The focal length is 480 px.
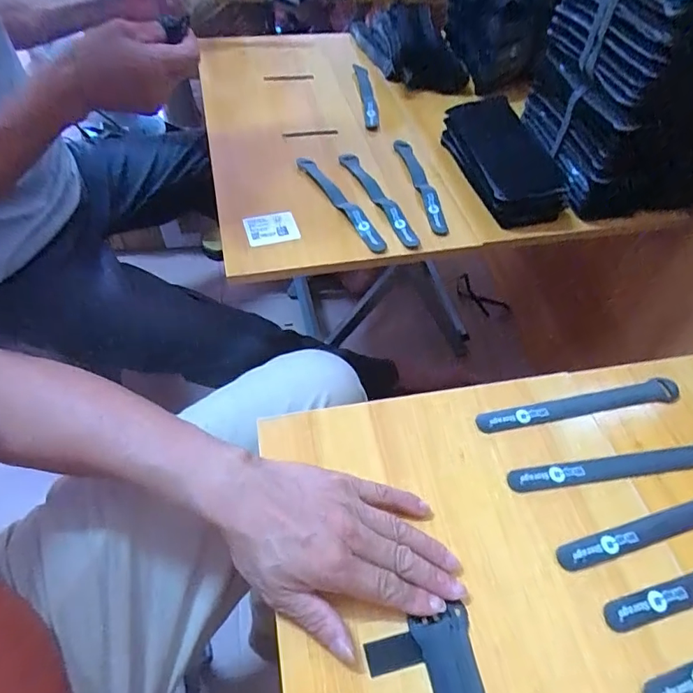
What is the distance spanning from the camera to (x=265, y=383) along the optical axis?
492mm

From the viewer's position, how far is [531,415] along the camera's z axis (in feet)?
1.41

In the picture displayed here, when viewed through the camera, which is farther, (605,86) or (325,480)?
(605,86)

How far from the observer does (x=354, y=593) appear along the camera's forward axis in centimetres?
31.3

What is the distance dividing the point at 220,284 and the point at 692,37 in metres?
1.00

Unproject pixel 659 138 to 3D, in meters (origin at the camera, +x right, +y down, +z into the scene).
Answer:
(0.354, -0.235, 0.542)

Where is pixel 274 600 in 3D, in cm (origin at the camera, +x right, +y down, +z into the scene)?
(-4.7, 16.5, 31.1)

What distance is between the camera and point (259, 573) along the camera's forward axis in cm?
31.3

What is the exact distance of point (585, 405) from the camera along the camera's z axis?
443 millimetres

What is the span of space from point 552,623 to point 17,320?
0.73 m

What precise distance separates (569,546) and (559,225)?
0.41 m

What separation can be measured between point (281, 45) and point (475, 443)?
0.81 m

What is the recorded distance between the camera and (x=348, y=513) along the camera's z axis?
1.098ft

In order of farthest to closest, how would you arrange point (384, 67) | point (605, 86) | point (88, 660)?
1. point (384, 67)
2. point (605, 86)
3. point (88, 660)

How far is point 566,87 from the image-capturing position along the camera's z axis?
1.991 ft

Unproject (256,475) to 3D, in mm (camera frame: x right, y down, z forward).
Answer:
(-63, 91, 338)

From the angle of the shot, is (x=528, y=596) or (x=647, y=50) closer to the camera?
(x=528, y=596)

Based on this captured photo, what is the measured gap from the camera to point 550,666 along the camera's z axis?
32.0 cm

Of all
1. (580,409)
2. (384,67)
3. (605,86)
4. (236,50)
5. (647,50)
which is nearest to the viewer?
(580,409)

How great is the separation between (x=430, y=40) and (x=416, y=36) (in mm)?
32

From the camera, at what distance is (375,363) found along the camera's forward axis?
3.324 ft

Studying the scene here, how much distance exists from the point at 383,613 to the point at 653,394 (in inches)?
12.72
